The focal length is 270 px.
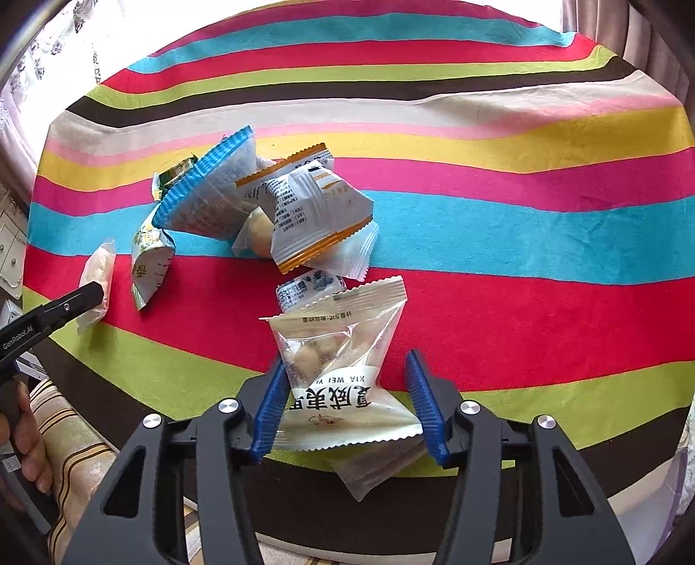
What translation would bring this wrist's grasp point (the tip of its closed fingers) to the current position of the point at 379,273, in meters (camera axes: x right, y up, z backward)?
(0.016, 0.045, -0.022)

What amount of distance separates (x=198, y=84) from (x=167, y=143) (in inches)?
5.39

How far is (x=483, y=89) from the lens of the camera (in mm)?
213

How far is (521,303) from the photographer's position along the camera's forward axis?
0.134 meters

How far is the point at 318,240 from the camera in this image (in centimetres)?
12.5

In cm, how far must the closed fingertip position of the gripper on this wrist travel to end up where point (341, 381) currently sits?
3.3

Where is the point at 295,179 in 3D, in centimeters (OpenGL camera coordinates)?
(-2.6, 5.2, -11.9)

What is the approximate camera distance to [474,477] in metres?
0.047

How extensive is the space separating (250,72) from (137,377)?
0.421 m

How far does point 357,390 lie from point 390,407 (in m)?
0.014

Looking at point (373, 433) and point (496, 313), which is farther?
point (496, 313)

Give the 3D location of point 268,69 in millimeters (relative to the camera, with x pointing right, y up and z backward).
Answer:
(-122, 331, -288)

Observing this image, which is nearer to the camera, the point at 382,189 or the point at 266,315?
the point at 266,315

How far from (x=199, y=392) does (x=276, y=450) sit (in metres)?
0.056

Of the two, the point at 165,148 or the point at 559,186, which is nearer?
the point at 559,186

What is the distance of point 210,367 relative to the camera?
132 millimetres

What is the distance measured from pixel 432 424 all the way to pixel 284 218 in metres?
0.102

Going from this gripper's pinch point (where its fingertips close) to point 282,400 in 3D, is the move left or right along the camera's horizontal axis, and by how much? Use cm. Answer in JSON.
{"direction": "left", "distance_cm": 2.6}

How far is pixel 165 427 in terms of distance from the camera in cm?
6.0

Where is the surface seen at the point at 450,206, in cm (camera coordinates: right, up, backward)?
(7.1, 5.8, -17.1)

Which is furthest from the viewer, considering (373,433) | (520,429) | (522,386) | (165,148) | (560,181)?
(165,148)

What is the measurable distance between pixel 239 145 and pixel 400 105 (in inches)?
8.72

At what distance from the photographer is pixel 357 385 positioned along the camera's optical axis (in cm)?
9.4

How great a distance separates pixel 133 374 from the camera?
13.2cm

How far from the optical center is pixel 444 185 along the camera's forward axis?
0.182 m

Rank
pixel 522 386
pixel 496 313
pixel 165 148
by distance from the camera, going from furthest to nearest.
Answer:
1. pixel 165 148
2. pixel 496 313
3. pixel 522 386

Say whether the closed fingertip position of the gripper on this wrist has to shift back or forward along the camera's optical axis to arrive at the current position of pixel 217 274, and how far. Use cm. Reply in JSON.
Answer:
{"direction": "forward", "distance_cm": 3.2}
